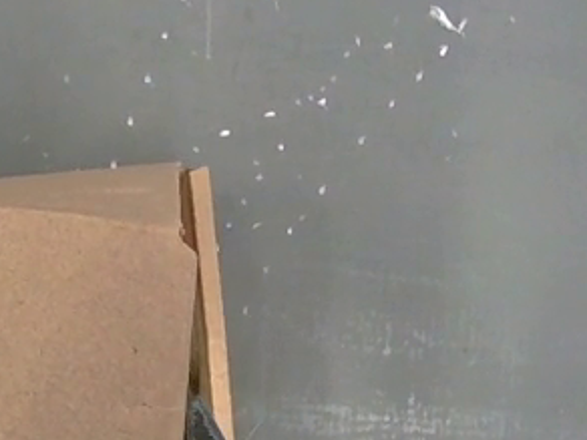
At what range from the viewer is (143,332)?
105mm

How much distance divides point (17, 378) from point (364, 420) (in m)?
0.170

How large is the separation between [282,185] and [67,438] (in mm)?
171

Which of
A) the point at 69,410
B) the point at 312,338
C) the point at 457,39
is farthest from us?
the point at 457,39

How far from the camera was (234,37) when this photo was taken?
265mm

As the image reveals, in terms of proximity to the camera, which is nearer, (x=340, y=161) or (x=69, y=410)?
(x=69, y=410)

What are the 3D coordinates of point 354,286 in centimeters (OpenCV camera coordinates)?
(1.9, 2.2, 25.7)

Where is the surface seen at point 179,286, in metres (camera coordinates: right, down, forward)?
(-0.016, 0.009, 0.111)

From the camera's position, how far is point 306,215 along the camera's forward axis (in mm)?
259

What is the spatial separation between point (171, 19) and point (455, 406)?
0.510 feet

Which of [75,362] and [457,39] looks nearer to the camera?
[75,362]

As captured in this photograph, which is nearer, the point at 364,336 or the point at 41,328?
the point at 41,328

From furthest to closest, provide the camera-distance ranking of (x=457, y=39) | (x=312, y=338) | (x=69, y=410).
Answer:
(x=457, y=39), (x=312, y=338), (x=69, y=410)

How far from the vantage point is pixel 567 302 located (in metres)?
0.265

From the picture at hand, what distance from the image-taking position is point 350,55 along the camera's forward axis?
269 millimetres

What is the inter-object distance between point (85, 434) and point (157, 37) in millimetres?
189

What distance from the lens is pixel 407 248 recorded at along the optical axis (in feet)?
0.856

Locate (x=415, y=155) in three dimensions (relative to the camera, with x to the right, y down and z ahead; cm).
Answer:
(3.9, -2.0, 26.6)

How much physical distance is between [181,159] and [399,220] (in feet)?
0.238

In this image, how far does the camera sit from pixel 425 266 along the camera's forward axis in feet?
0.856

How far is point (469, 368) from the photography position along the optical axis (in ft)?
0.844

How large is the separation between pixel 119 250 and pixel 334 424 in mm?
155

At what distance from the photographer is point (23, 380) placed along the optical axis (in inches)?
3.82
